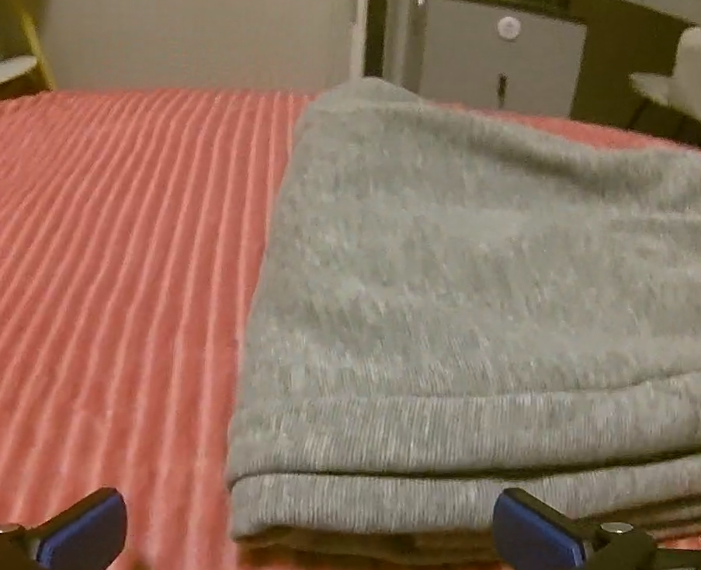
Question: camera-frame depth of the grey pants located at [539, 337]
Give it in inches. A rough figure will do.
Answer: 8 in

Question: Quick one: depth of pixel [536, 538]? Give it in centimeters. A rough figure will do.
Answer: 11 cm

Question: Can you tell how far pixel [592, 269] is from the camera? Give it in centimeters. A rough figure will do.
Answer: 24 cm

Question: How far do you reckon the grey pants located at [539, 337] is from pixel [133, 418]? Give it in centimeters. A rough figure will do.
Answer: 15 cm

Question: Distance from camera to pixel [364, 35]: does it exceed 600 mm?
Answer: yep

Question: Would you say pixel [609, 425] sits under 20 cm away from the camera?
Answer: yep

